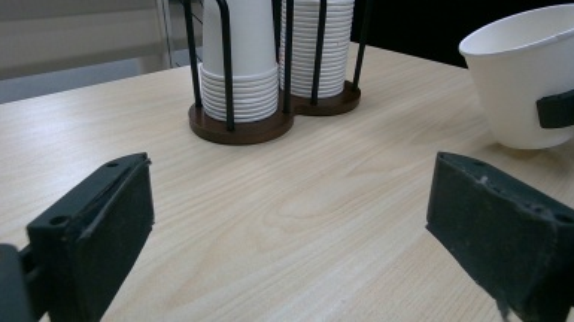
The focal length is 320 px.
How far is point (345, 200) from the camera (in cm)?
22.7
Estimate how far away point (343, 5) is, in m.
0.31
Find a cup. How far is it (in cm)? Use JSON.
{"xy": [521, 52], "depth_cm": 21.9}
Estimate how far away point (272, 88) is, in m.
0.30
